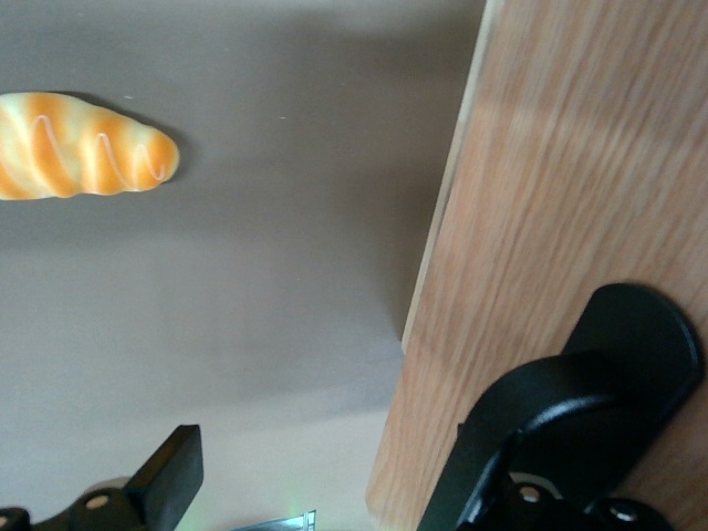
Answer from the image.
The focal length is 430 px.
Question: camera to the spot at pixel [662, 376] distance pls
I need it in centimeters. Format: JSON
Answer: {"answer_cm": 9.8}

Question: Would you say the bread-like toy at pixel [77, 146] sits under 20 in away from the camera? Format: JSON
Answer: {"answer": true}

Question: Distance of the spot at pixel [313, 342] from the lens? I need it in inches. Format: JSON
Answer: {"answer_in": 16.8}

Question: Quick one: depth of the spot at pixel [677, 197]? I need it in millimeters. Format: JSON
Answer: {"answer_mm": 97}

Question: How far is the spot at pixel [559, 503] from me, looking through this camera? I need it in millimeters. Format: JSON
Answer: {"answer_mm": 99}

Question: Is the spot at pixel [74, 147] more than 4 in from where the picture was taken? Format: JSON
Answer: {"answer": true}

